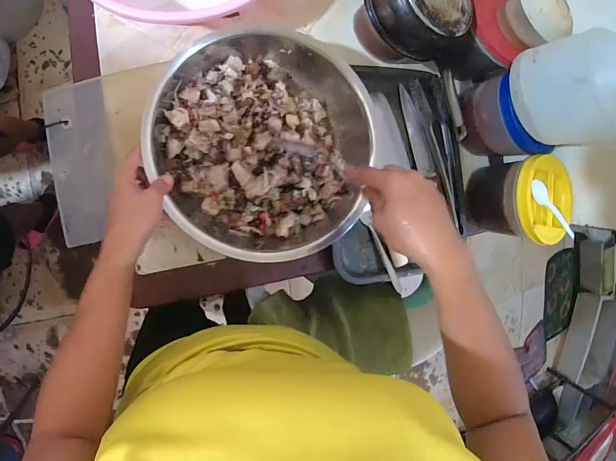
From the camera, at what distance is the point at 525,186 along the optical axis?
50.6cm

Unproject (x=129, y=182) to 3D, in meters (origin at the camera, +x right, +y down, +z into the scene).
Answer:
(-0.181, -0.051, 0.351)

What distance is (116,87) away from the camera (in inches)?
18.09

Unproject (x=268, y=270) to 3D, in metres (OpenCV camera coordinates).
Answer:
(-0.055, 0.057, 0.533)

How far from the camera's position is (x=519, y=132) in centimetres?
50.2

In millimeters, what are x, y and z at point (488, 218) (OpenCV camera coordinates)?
(359, -27, 682)

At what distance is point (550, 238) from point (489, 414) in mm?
345

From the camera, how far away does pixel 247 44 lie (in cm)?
49.3

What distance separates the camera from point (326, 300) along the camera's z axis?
639 mm

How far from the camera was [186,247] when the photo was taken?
0.521 metres

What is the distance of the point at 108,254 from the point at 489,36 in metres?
0.606

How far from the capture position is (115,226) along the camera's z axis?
327 mm

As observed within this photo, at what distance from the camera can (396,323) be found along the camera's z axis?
22.07 inches

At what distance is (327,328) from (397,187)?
305mm

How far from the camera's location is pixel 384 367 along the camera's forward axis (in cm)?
50.5
